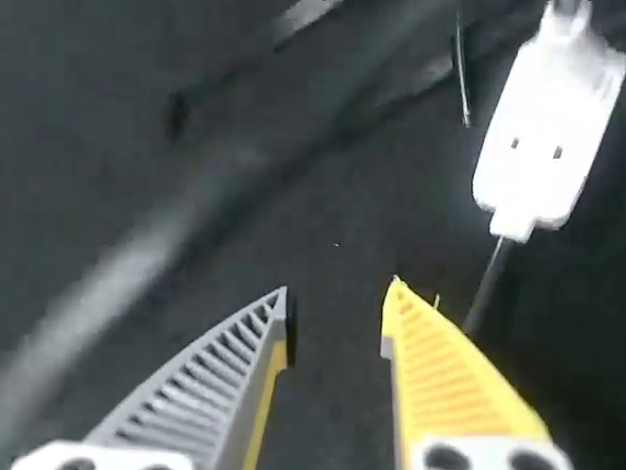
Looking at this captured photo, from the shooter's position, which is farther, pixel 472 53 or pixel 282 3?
pixel 282 3

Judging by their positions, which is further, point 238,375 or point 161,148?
point 161,148

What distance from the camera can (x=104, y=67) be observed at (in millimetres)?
232

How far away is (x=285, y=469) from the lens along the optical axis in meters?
0.167

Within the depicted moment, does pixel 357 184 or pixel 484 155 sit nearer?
pixel 484 155

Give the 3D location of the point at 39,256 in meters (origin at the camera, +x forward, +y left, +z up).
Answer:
(0.226, 0.123, -0.010)

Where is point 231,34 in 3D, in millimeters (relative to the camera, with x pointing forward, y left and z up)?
(207, 34, 84)

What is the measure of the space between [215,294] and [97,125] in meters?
0.103

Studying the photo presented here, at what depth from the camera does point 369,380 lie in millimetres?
161

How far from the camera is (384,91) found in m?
0.177

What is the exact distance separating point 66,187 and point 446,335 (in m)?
0.191

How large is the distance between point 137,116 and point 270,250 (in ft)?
0.303

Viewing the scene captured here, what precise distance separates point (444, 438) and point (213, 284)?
0.127 m

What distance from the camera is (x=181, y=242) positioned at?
0.650 ft

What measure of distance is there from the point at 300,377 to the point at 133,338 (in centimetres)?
7.3

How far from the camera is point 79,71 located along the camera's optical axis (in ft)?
0.781

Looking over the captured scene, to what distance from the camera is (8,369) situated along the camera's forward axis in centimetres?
22.1

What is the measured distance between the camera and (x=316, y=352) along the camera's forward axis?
0.169 m

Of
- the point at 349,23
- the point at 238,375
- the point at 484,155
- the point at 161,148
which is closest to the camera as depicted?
the point at 238,375

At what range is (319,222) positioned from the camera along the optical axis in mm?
177

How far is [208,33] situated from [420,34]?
0.092 m

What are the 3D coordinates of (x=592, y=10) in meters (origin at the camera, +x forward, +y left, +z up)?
(0.155, -0.088, 0.071)

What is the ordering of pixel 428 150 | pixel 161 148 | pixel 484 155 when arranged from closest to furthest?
pixel 484 155 → pixel 428 150 → pixel 161 148
